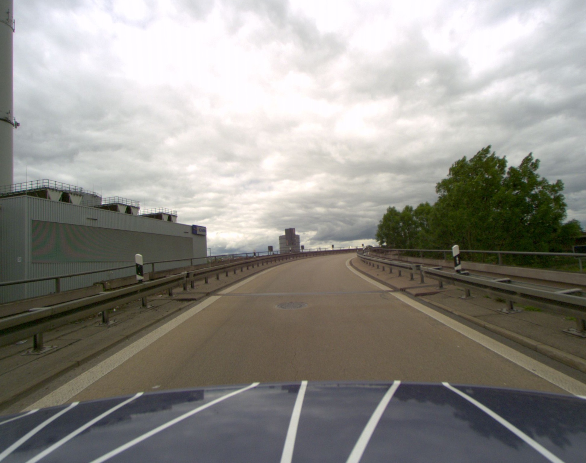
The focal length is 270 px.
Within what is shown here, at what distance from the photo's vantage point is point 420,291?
8488 millimetres

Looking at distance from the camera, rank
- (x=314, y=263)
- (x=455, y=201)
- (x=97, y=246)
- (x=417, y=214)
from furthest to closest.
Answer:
(x=97, y=246)
(x=417, y=214)
(x=314, y=263)
(x=455, y=201)

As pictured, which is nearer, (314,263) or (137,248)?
(314,263)

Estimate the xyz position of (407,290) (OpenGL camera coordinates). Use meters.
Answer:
(3.85, -1.96, -8.87)

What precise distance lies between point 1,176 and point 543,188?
85089 millimetres

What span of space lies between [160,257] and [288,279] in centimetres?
4539

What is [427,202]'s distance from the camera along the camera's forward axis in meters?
28.8

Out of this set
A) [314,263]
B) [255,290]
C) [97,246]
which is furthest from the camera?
[97,246]

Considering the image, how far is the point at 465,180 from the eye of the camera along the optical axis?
41.5ft

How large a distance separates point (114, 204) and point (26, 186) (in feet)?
34.3

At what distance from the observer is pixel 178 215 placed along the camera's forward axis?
2342 inches

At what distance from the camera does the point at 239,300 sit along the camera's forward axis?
821 centimetres

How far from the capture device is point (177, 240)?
186 ft

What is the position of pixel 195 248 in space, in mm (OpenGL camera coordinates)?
(-21410, -3995, -62386)

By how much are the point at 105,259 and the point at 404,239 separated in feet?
135

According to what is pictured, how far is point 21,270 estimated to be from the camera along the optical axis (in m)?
32.2

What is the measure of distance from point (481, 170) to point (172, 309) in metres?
13.4

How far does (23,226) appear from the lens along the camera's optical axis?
3262 centimetres

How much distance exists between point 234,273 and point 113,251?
120 ft

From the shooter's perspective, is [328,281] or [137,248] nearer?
[328,281]

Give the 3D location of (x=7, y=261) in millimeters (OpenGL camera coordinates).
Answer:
(-32564, -3493, -32890)

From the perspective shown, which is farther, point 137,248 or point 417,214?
point 137,248

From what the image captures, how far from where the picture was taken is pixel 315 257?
38.4m
